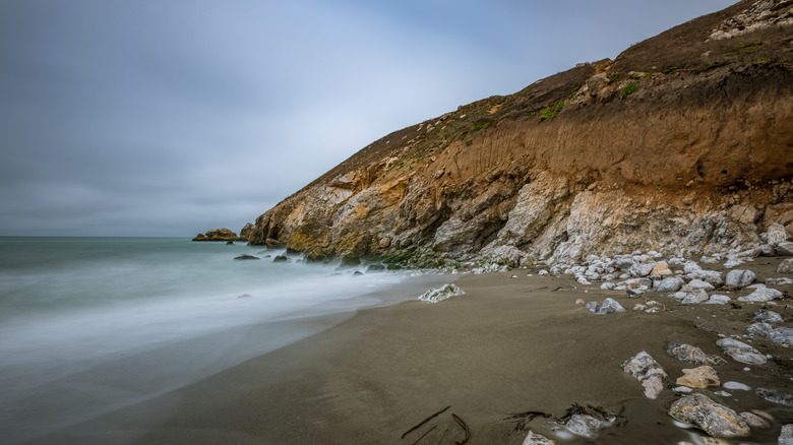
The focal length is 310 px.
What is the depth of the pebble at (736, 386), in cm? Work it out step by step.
Endpoints: (722, 385), (751, 388)
Actual size ~ 21.2 cm
Size in the image = sqrt((751 - 722)**2 + (388 - 385)**2) = 29 px
Distance = focal length * actual size / size in the image = 310 * 21.2 / 29 = 226.6 cm
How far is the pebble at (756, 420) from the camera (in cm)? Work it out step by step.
Endpoints: (740, 412), (769, 427)
Actual size ~ 19.4 cm
Size in the image = sqrt((769 - 740)**2 + (427 - 412)**2) = 33 px
Distance = focal length * actual size / size in the image = 310 * 19.4 / 33 = 182.2 cm
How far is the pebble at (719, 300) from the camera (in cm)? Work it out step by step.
Endpoints: (708, 299), (731, 300)
Actual size ~ 29.3 cm
Size in the image = sqrt((731 - 708)**2 + (300 - 299)**2) = 23 px
Distance = focal length * actual size / size in the image = 310 * 29.3 / 23 = 394.9 cm
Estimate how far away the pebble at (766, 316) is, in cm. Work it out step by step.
Endpoints: (752, 316), (783, 320)
Actual size ~ 32.6 cm
Size in the image = sqrt((783 - 752)**2 + (320 - 316)**2) = 31 px
Distance = focal length * actual size / size in the image = 310 * 32.6 / 31 = 326.0 cm
